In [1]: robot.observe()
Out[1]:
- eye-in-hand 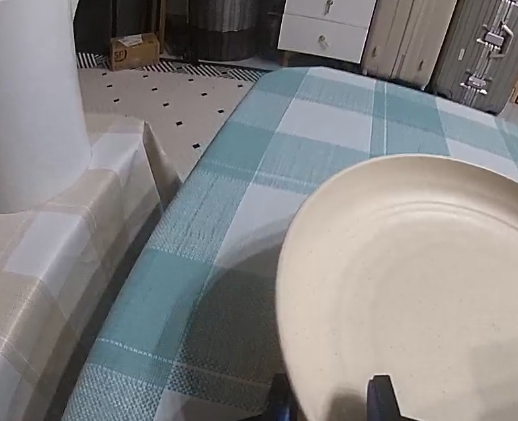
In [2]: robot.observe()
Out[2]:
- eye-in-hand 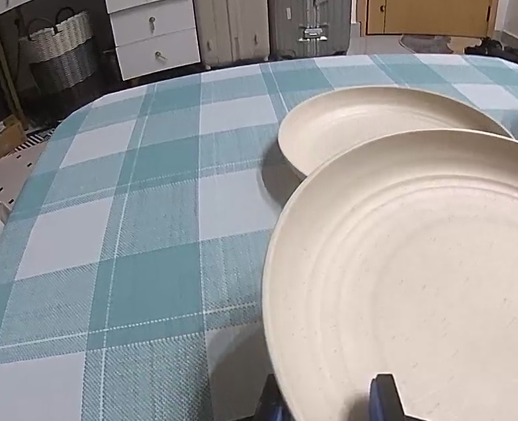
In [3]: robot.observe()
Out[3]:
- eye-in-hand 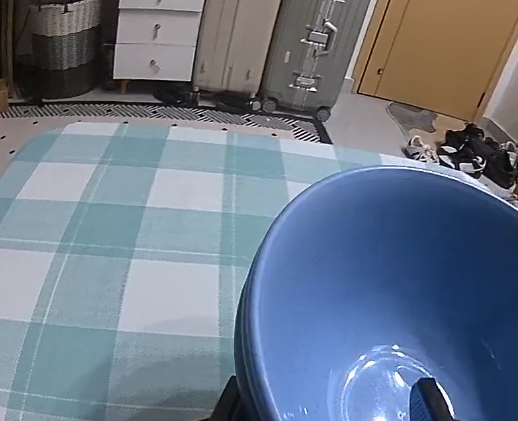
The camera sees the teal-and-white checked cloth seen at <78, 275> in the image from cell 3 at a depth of 38.1cm.
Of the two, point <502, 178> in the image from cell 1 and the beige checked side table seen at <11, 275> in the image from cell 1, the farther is the beige checked side table seen at <11, 275> in the image from cell 1.
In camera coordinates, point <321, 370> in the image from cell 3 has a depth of 16.7cm.
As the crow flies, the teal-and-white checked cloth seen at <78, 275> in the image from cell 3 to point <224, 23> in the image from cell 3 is 181.3cm.
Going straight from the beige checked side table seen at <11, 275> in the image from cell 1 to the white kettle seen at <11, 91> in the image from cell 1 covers 18.2cm.
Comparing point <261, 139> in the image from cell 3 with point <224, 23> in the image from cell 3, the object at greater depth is point <224, 23> in the image from cell 3.
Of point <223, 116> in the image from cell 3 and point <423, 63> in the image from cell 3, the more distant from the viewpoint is point <423, 63> in the image from cell 3.
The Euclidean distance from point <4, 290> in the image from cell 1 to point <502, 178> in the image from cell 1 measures 42.2cm.
